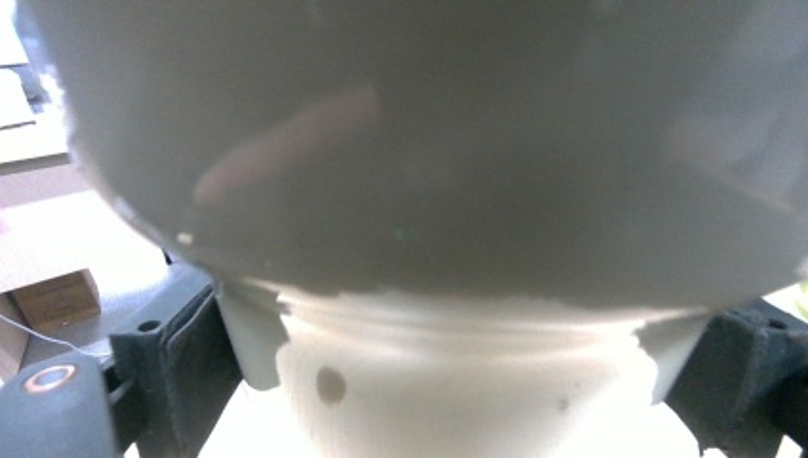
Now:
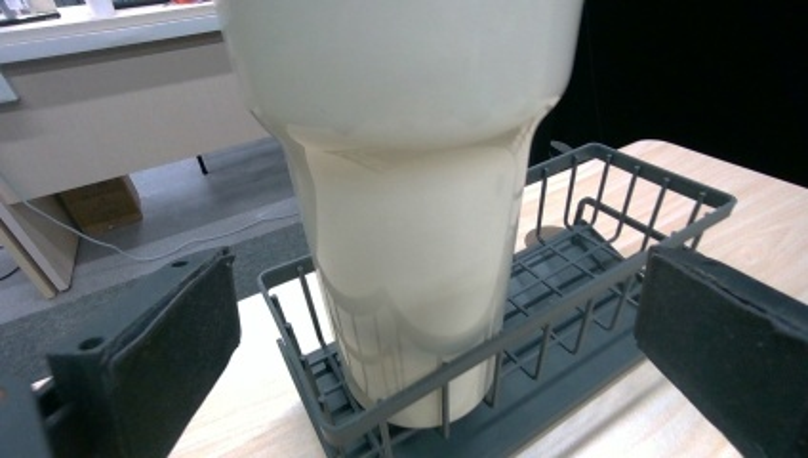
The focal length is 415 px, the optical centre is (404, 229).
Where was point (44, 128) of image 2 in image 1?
[6, 226]
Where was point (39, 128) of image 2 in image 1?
[0, 227]
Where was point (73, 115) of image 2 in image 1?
[38, 212]
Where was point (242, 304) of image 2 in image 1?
hidden
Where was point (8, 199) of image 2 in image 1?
out of view
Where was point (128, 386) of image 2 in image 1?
on the gripper
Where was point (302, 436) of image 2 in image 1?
out of view
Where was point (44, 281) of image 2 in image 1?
out of view
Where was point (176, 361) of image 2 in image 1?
on the gripper
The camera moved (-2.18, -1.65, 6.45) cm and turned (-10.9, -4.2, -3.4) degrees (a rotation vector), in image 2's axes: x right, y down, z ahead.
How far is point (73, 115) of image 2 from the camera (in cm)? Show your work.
Match in image 1: (38, 212)
Lens distortion: small
With the camera's turn undone = (38, 212) rotated by (10.9, 4.2, 3.4) degrees = (83, 114)
Shift in x = 83 - 73 = 10 px
Pixels from centre = 83 - 404 = -321 px
Depth = (focal length * move right - pixels from centre * move ahead) / shift = (415 * (-2.18) - (-321) * 6.45) / 10 = (-904.7 - (-2070.45)) / 10 = 1165.75 / 10 = 116.6 cm
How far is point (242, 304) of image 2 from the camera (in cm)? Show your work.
Match in image 1: hidden, so can't triangulate
Depth: about 33.5 cm
